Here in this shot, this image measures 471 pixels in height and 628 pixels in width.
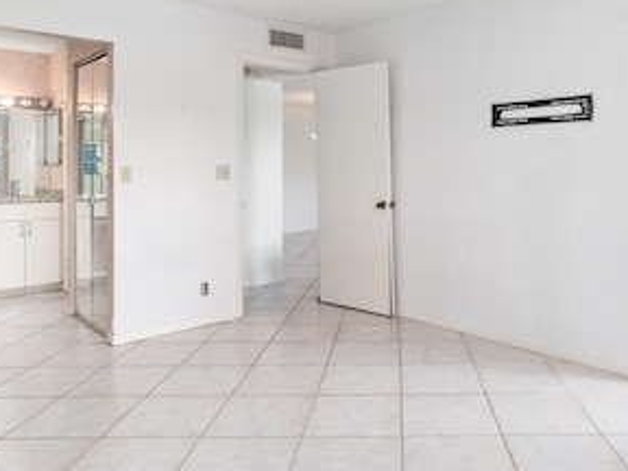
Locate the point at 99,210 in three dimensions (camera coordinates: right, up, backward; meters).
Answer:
(-1.67, 0.24, -4.86)

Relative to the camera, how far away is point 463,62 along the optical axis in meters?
3.87

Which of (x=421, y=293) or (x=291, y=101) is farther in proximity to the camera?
(x=291, y=101)

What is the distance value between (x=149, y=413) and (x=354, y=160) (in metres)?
2.53

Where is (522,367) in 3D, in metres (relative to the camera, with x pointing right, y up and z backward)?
(1.31, -0.81, -3.37)

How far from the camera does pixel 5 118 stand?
620 cm

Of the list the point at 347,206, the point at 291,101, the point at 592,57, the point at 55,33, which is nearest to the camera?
the point at 592,57

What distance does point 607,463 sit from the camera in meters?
2.26

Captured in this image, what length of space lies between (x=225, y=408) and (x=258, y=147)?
3.60m

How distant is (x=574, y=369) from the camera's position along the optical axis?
3.27 meters

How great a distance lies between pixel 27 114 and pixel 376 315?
14.0ft

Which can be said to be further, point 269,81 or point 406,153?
point 269,81

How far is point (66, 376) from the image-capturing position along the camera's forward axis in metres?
3.72

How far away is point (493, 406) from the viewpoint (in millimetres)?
2872

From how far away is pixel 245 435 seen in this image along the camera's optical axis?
278 centimetres

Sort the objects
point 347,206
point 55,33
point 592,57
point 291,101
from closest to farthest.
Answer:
point 592,57, point 55,33, point 347,206, point 291,101

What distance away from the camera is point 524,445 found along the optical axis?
2.46 meters

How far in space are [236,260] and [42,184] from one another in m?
2.89

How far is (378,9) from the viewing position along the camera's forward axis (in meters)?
4.18

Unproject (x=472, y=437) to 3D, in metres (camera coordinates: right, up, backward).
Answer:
(0.75, -0.91, -2.58)

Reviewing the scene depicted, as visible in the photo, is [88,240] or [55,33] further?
[88,240]

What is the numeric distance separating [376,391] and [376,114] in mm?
2292

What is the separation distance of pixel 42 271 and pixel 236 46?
10.2 feet
